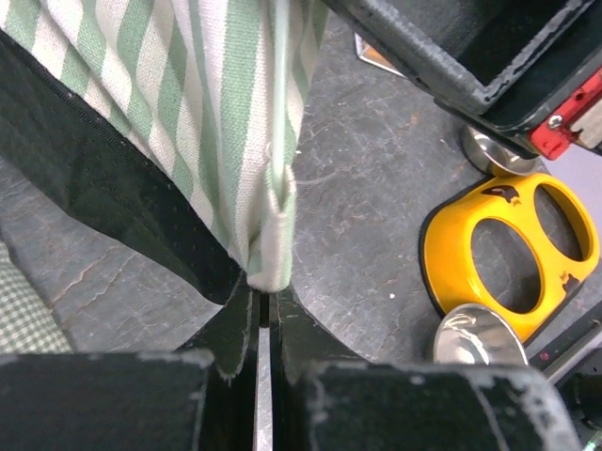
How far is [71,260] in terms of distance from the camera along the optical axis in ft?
1.10

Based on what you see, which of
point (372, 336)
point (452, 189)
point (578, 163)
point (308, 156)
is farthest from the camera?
point (578, 163)

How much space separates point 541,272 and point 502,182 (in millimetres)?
143

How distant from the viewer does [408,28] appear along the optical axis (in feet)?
0.25

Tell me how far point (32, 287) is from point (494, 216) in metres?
0.54

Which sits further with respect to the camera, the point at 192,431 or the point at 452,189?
the point at 452,189

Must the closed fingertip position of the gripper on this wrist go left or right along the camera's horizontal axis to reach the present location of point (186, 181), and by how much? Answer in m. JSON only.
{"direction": "left", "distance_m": 0.028}

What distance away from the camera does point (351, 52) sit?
0.62 m

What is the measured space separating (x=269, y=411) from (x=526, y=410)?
52 mm

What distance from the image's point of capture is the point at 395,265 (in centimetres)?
50.4

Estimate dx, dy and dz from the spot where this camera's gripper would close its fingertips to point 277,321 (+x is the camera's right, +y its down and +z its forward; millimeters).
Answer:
(7, 3, -54)

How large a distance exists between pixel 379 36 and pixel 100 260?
338 millimetres

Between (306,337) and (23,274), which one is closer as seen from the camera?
(306,337)

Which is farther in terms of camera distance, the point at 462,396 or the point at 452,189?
the point at 452,189

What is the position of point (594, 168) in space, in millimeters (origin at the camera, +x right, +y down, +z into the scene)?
(509, -99, 740)

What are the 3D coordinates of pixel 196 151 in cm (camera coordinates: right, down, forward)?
(-3.5, -2.5, 13.4)

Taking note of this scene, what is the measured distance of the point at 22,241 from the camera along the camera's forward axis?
32.3 cm

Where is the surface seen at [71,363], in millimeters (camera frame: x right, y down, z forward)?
(-19, 11, 32)

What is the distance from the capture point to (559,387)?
1.796ft

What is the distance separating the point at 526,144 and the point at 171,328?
0.34 m

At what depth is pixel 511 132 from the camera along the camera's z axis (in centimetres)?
7.5

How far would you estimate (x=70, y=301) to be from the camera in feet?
1.06

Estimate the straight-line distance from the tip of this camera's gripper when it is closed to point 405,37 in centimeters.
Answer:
9.5

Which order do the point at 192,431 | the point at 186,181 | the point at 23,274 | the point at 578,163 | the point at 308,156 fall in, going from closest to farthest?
the point at 192,431 → the point at 186,181 → the point at 23,274 → the point at 308,156 → the point at 578,163

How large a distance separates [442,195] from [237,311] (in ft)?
1.78

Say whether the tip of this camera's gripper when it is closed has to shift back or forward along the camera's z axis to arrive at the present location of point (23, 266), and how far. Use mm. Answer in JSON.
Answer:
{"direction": "forward", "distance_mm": 168}

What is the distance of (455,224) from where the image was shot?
20.80 inches
